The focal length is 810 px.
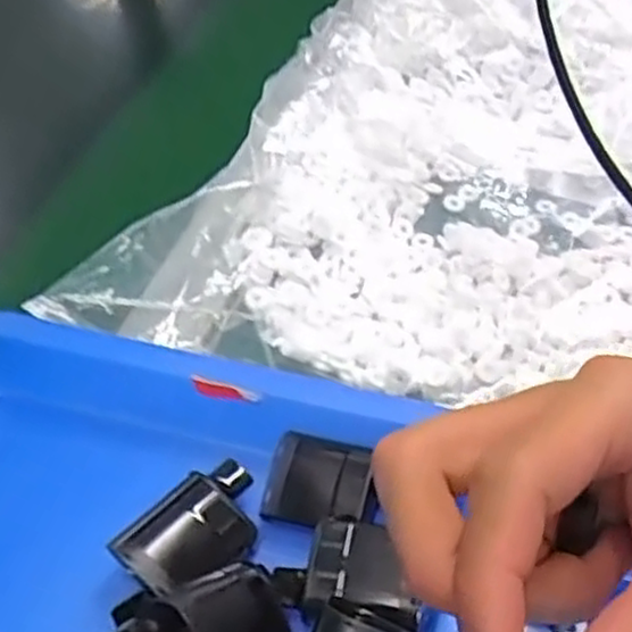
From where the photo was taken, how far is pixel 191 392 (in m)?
0.356

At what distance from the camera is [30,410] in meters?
0.381

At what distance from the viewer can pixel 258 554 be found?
1.053ft

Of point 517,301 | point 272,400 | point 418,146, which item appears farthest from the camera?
point 418,146

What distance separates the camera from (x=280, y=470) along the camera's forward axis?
329 millimetres

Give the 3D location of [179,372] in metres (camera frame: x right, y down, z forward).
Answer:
(-0.055, 0.024, 0.356)

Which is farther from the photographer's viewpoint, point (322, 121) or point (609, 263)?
point (322, 121)

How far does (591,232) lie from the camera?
1.525 ft

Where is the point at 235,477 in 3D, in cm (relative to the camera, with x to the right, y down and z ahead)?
(-3.0, 6.5, 32.9)

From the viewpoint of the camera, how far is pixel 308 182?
1.686 ft

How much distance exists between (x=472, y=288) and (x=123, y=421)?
187 millimetres

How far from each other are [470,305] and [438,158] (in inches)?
5.09

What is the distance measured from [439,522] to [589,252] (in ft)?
1.019

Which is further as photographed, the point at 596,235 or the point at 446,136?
the point at 446,136

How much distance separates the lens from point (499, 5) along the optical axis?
58.0cm

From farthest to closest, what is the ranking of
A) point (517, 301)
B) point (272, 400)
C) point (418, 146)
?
1. point (418, 146)
2. point (517, 301)
3. point (272, 400)

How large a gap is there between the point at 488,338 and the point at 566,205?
5.12 inches

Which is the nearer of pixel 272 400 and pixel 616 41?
pixel 272 400

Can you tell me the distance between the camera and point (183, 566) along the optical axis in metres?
0.306

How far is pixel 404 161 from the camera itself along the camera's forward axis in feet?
1.638

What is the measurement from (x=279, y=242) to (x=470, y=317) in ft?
0.390

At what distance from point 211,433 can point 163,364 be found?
0.116 feet

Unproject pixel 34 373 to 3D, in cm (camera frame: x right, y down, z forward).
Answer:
(-11.7, 2.6, 37.9)
